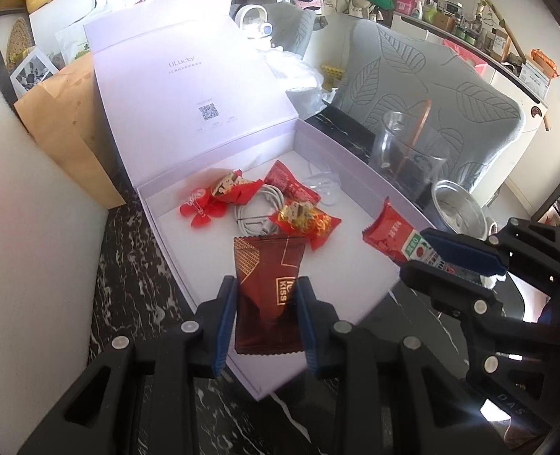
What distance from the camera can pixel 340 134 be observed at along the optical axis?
37.3 centimetres

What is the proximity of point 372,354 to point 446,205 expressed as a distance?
304 millimetres

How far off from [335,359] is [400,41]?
0.62 meters

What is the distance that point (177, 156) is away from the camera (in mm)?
225

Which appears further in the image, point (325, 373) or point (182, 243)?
point (182, 243)

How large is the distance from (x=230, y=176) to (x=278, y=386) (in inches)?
8.35

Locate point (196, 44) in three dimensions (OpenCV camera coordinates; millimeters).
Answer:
(-110, -251, 233)

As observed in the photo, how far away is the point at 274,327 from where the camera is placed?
0.11 metres

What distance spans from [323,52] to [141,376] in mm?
2520

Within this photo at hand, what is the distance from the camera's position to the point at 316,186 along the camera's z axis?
276mm

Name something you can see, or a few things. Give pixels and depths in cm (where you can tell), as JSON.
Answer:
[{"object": "white board", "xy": [19, 218]}, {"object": "ketchup sachet", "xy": [393, 235], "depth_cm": 11.7}, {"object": "open white gift box", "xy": [355, 275], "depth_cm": 23.2}, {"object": "dark red snack packet", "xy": [269, 279], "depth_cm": 12.0}, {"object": "black marble table", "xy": [130, 256], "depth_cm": 22.6}, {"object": "box lid", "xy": [195, 99], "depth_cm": 23.2}]

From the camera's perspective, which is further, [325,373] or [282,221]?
[282,221]

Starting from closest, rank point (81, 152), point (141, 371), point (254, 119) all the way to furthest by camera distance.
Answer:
point (141, 371)
point (81, 152)
point (254, 119)

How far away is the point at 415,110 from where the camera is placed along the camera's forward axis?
1.310 ft

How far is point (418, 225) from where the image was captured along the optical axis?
0.712 feet

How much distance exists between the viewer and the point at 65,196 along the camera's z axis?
17.8cm

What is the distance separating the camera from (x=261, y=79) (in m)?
0.27

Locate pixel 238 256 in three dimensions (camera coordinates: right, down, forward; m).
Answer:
(-0.023, 0.017, 0.131)
